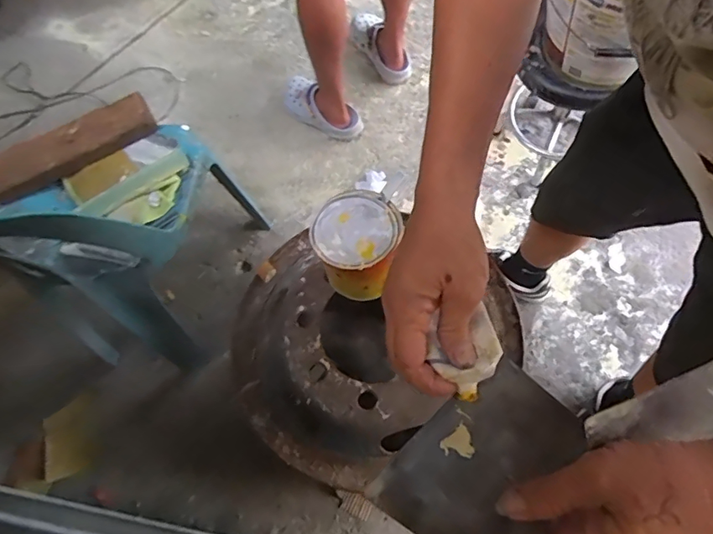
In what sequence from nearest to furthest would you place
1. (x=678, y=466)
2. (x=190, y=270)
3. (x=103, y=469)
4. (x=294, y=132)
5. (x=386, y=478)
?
1. (x=678, y=466)
2. (x=386, y=478)
3. (x=103, y=469)
4. (x=190, y=270)
5. (x=294, y=132)

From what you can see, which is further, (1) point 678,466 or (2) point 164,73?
(2) point 164,73

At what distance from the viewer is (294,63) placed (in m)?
1.583

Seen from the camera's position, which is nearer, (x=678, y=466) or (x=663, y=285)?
(x=678, y=466)

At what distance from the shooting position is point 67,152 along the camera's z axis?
0.974 meters

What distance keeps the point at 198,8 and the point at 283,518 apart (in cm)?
165.2

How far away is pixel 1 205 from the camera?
937mm

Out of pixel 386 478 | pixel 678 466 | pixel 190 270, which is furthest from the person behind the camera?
pixel 190 270

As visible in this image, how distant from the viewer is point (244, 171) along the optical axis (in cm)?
145.3

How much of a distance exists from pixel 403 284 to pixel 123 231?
24.43 inches

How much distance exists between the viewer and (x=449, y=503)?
1.016ft

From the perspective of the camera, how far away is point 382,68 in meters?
1.508

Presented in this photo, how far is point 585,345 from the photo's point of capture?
115.5cm

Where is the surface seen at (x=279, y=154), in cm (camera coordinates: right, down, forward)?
(-22.8, -33.6, 146.1)

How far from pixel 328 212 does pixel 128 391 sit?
71.5 cm

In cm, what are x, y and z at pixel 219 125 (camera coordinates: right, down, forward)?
(-42.0, -43.6, 150.8)

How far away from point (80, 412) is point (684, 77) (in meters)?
1.314

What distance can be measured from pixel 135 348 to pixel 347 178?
0.718 m

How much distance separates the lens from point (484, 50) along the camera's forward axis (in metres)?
0.349

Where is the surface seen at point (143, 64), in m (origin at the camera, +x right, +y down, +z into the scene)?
(-0.708, -0.673, 1.635)

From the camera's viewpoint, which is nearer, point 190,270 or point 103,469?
point 103,469

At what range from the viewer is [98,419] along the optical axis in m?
1.171

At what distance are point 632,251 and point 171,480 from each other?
4.025ft
